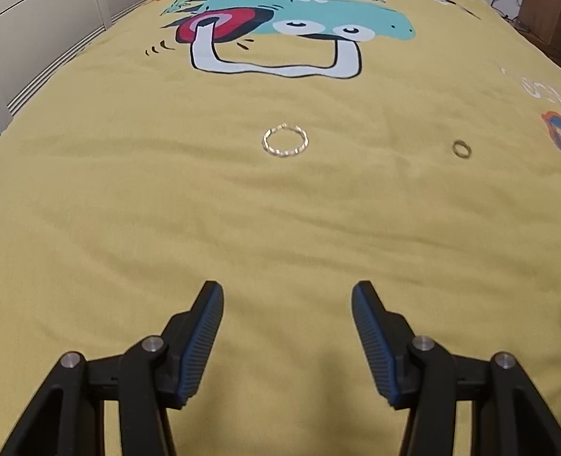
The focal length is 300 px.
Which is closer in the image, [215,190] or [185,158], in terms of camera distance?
[215,190]

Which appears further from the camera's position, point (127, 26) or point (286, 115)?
point (127, 26)

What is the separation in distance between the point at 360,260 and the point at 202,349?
0.130 metres

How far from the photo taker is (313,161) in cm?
23.6

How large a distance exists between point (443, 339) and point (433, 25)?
61.7 centimetres

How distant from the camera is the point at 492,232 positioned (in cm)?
19.3

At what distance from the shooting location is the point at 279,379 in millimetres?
157

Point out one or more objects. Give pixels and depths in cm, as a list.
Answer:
- yellow bedspread [292,232]: 20.5 cm

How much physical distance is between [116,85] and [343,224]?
1.255 ft

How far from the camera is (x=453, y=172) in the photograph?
224 mm

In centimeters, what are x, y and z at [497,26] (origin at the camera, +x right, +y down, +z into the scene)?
(68.5, -62.4, 56.8)

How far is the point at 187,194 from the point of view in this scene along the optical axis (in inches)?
8.89

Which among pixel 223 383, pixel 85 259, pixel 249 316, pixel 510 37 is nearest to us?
pixel 223 383

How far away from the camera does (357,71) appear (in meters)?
0.310

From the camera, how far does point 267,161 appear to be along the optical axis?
23.9 cm

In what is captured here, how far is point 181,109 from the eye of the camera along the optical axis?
289 millimetres

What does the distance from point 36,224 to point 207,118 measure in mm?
215

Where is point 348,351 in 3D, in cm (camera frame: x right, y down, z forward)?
(4.0, 7.4, 16.2)
